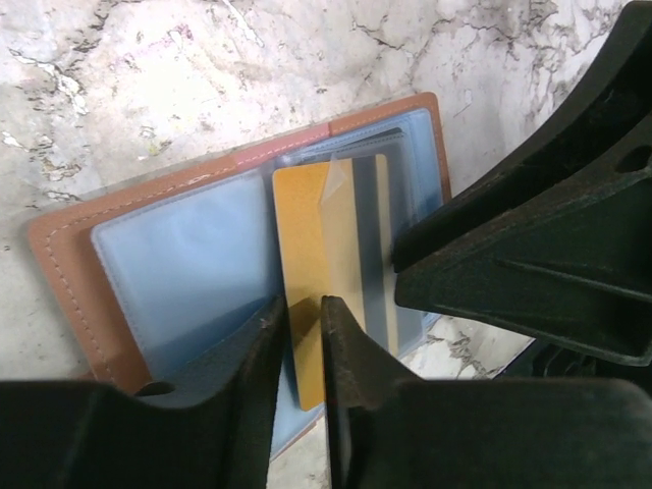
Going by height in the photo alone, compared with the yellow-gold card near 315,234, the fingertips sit lower.
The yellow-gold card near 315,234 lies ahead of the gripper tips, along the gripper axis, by 1.8 cm.
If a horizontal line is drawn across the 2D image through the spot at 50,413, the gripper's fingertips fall above it.
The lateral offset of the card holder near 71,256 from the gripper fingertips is 5.7 cm to the left.
